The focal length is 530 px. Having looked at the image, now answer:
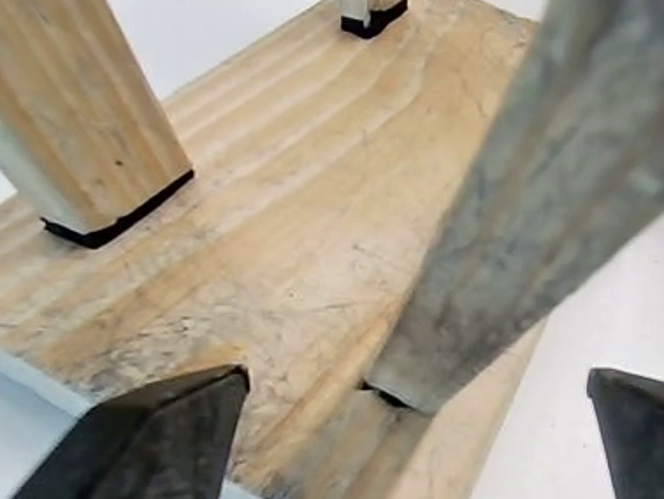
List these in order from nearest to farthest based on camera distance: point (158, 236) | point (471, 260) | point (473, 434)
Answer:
point (471, 260) → point (473, 434) → point (158, 236)

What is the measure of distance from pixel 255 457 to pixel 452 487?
0.040 metres

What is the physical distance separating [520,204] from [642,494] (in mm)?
47

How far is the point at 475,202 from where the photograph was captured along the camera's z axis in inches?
2.61

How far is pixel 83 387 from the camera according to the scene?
4.41 inches

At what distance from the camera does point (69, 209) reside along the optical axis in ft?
0.438

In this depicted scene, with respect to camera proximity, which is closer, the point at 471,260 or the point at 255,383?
the point at 471,260

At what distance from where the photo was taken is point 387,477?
10.0 cm

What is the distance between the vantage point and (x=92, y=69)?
0.127 m

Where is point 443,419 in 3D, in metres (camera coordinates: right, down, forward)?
(0.024, 0.036, 0.107)

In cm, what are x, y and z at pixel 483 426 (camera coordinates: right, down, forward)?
(3.3, 3.8, 10.9)

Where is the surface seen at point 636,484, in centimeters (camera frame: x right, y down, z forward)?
(4.5, 3.5, 7.0)

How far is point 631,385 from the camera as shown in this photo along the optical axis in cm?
7.3

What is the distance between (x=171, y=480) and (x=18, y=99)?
83 mm

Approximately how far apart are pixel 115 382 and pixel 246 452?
0.031 m

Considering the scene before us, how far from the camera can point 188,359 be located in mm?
116

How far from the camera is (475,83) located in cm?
20.0

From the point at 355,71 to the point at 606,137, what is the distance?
159 mm

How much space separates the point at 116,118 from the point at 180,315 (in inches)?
1.87

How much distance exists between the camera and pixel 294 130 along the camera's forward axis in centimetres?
17.8

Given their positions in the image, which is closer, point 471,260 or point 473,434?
point 471,260

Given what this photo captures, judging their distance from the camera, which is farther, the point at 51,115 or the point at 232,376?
the point at 51,115

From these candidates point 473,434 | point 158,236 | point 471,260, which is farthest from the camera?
point 158,236
